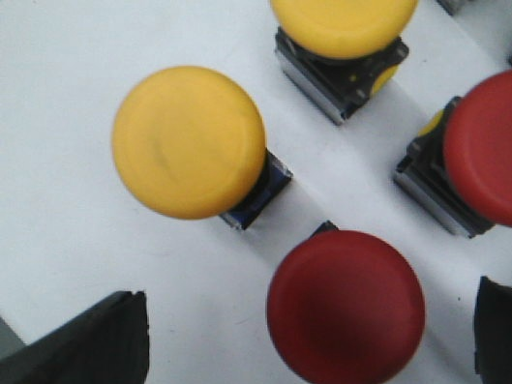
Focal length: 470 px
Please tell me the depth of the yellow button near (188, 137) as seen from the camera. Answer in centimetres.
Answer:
Roughly 11.5 centimetres
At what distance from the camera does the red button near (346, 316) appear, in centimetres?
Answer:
Roughly 11.3 centimetres
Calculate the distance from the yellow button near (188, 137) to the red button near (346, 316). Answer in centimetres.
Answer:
Roughly 5.7 centimetres
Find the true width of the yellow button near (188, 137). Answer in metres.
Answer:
Roughly 0.037 metres
